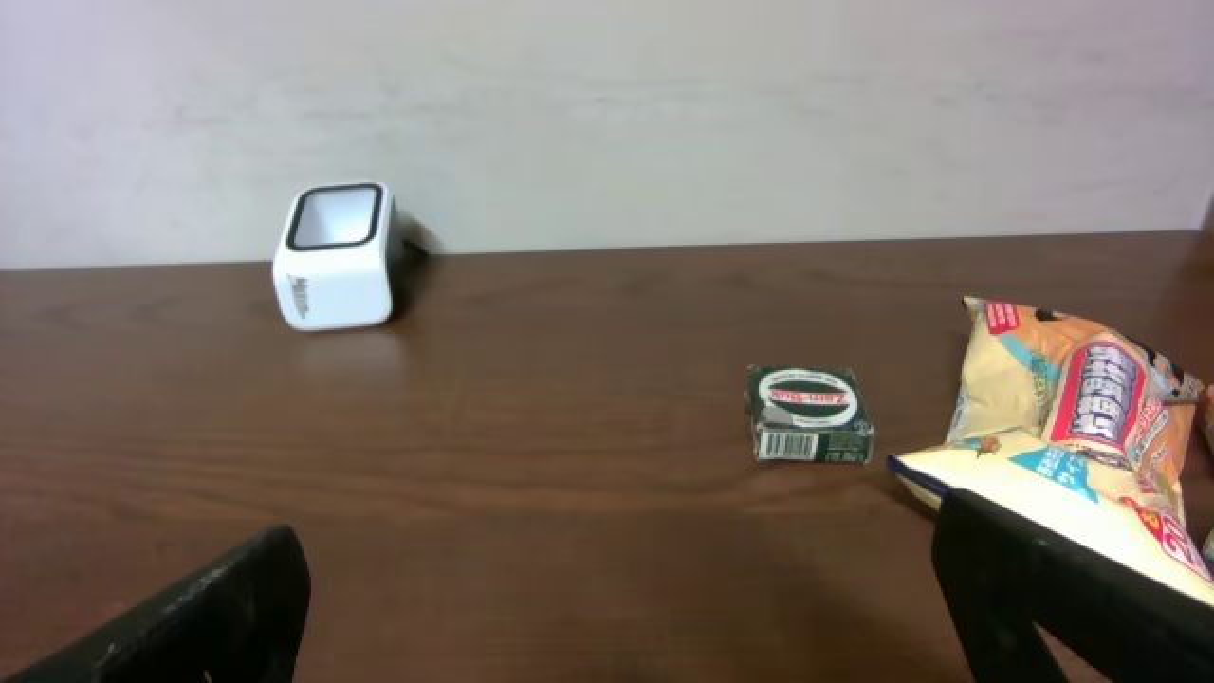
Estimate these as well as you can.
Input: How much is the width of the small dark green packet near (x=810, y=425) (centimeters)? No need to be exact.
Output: 7 cm
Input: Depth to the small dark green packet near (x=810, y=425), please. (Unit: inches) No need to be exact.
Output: 13 in
